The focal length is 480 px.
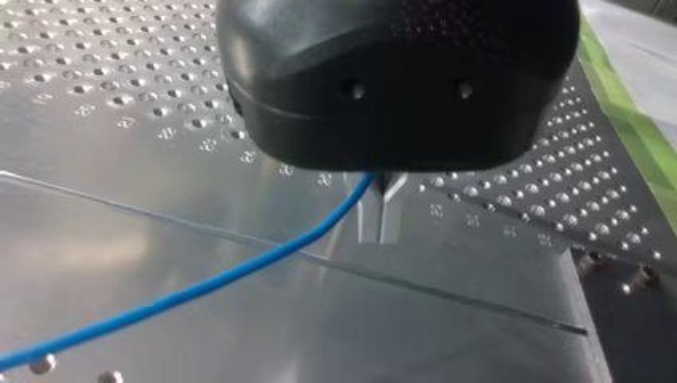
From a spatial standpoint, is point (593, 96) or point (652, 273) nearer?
point (652, 273)

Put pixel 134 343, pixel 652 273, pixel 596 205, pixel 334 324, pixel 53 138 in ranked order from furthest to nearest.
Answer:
pixel 596 205
pixel 652 273
pixel 53 138
pixel 334 324
pixel 134 343

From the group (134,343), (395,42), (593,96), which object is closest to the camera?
(395,42)

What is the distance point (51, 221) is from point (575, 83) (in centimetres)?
42.2

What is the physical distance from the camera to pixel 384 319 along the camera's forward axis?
190 millimetres

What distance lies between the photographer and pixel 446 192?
26.3 cm

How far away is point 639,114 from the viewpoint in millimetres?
423

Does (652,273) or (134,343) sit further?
(652,273)

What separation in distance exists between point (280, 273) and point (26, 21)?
22.0cm

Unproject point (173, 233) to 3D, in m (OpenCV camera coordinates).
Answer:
(-0.068, 0.011, 0.193)

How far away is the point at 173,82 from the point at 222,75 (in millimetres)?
30

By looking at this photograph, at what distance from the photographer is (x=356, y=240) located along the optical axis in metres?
0.218

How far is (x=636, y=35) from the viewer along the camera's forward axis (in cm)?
63.9

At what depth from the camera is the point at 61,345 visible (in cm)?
15.0

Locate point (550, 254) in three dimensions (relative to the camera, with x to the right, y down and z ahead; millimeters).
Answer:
(105, 24, 248)

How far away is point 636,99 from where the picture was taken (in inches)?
17.78

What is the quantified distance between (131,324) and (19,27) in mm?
208

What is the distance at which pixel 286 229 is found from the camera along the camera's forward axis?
0.212 meters

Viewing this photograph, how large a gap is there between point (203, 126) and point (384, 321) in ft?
0.449

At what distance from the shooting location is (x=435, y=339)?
0.190m

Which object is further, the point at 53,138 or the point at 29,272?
the point at 53,138

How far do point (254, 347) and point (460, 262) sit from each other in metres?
0.106

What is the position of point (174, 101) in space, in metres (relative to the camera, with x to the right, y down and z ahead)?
(-0.090, -0.056, 0.258)
